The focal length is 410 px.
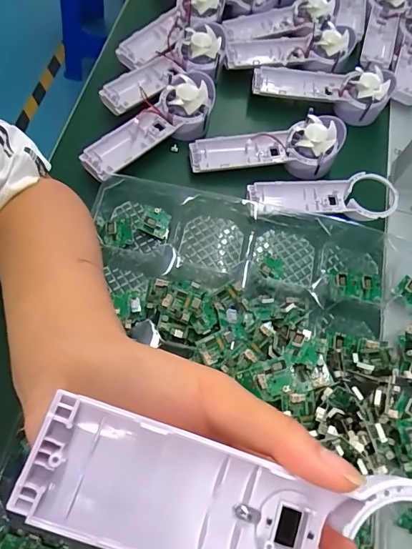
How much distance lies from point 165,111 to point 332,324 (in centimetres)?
30.4

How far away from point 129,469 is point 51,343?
0.074 m

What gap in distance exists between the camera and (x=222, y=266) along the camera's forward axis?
427 mm

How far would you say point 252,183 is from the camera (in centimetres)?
47.0

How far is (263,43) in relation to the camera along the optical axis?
0.550 meters

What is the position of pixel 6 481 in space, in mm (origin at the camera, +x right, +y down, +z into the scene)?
(-163, 168, 334)

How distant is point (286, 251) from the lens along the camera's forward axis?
1.457 feet

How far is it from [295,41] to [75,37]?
1.044 meters

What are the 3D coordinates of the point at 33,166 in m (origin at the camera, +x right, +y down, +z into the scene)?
(-0.143, -0.090, 0.341)

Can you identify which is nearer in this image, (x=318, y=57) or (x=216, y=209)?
(x=216, y=209)

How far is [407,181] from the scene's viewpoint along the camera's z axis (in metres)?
0.495

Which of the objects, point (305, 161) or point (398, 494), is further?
point (305, 161)

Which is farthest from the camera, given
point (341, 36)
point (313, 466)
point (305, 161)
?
point (341, 36)

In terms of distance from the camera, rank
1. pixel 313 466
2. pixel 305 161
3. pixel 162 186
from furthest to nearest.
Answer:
pixel 305 161
pixel 162 186
pixel 313 466

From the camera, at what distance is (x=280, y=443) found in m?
0.153

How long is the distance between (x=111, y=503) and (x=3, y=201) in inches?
9.94

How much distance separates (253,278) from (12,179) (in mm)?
236

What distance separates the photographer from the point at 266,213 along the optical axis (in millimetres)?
457

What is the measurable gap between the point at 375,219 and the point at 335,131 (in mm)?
109

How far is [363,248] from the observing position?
1.471ft

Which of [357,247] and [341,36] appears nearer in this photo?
[357,247]

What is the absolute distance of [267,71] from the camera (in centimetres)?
52.5

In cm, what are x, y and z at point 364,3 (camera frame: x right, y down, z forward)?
(23.6, -40.4, 61.1)
